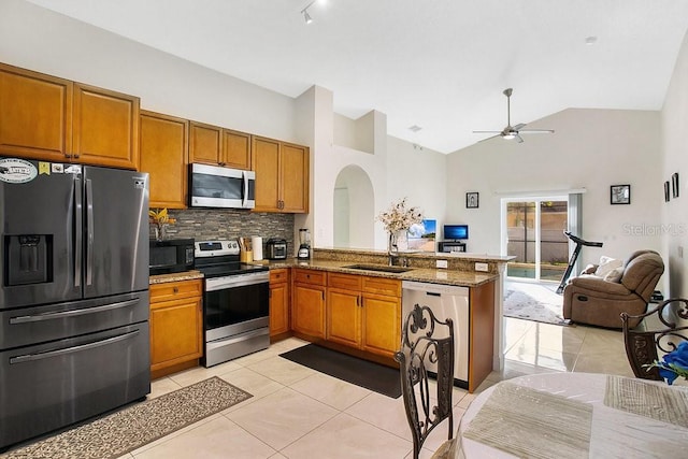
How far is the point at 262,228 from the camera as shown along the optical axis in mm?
4547

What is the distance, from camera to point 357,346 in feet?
11.4

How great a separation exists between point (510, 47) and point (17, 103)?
4.78 meters

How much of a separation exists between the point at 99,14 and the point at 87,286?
2.37 metres

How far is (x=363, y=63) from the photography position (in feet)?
14.0

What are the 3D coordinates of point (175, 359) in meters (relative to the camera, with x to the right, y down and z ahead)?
(-1.48, 1.15, 3.07)

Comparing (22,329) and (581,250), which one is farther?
(581,250)

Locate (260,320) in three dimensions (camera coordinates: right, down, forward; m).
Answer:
(-0.88, 0.97, 3.69)

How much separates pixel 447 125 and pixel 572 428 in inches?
258

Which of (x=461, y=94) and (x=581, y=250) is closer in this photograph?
(x=461, y=94)

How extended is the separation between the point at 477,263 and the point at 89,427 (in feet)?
10.8

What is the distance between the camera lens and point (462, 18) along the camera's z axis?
357cm

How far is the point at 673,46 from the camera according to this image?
163 inches

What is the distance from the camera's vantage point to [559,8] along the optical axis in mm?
3496

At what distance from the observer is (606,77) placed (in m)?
5.29

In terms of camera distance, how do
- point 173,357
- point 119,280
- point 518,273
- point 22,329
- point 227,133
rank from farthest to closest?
point 518,273 > point 227,133 > point 173,357 > point 119,280 > point 22,329

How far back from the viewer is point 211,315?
3.28 m

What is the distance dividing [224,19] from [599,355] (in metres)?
5.05

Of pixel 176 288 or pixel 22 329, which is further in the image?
pixel 176 288

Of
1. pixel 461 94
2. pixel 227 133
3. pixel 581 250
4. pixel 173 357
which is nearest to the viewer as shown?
pixel 173 357

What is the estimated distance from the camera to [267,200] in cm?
420

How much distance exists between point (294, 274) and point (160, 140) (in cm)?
195

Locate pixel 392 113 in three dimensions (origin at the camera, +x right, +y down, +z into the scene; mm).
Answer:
(826, -1961, 5887)
